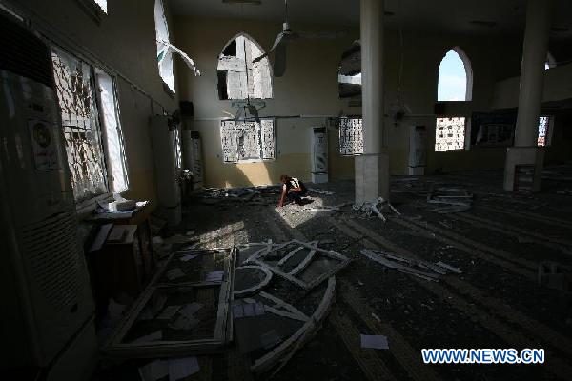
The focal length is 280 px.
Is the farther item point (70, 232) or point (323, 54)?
point (323, 54)

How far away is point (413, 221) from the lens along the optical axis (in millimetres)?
5203

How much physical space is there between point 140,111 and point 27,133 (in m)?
3.92

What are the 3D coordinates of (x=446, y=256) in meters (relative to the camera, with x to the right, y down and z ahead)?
(2.03, 0.84, 3.53)

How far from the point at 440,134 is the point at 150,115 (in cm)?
1242

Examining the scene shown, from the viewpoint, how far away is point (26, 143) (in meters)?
1.30

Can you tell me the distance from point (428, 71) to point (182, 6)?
1012 cm

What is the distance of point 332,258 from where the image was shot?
143 inches

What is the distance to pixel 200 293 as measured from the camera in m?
2.88

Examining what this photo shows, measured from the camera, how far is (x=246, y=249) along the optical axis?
4137mm

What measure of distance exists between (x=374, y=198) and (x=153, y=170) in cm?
461

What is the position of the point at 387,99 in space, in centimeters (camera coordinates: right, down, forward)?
(439, -394, 1209)

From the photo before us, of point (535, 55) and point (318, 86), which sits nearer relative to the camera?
point (535, 55)

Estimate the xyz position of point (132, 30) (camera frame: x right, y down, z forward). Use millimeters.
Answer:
(-2579, -2691, 4688)

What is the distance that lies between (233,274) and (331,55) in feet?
33.9

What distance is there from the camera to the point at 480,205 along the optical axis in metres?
6.23

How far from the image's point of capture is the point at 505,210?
568cm

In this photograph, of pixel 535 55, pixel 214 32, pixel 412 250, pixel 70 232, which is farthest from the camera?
pixel 214 32

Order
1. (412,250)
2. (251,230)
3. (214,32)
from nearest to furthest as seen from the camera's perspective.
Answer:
(412,250) → (251,230) → (214,32)

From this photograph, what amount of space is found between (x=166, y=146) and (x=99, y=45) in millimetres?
2075

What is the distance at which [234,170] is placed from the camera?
34.8 ft

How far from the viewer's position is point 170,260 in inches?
145
